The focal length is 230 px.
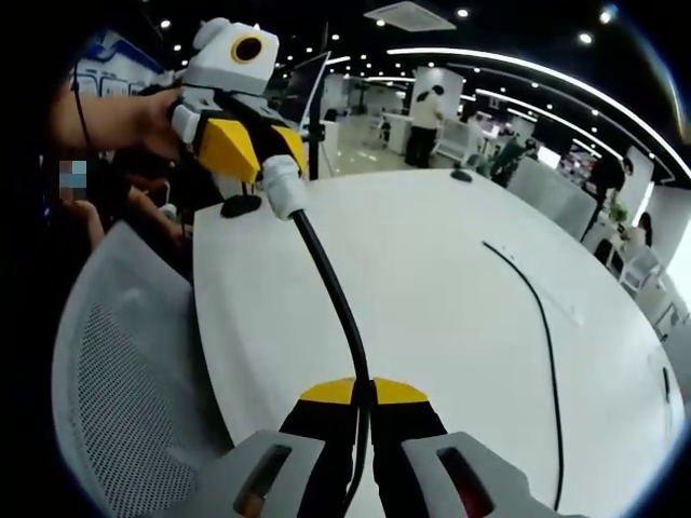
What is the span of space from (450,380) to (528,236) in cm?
56.2

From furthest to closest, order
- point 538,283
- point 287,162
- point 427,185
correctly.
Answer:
point 427,185 → point 538,283 → point 287,162

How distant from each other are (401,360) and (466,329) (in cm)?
11.5

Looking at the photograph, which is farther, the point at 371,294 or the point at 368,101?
the point at 368,101

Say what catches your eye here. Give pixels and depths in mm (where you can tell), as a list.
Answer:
- gland (285,187): 97 mm
- cable (333,287)

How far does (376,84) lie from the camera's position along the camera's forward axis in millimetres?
4470

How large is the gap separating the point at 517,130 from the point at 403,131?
8.356 ft

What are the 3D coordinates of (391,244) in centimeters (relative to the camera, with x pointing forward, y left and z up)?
(42.4, -6.6, 4.6)

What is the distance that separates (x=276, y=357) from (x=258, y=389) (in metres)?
0.044

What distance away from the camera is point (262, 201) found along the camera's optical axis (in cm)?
51.2

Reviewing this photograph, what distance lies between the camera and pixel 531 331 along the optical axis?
0.291m

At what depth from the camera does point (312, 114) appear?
59.8 centimetres

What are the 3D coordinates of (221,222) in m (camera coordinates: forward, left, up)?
(0.429, 0.292, 0.100)

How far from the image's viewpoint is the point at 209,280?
12.19 inches

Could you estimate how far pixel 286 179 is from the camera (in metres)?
0.098

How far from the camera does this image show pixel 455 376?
0.238m

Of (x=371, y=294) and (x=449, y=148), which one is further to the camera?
(x=449, y=148)

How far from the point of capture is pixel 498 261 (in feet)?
1.397
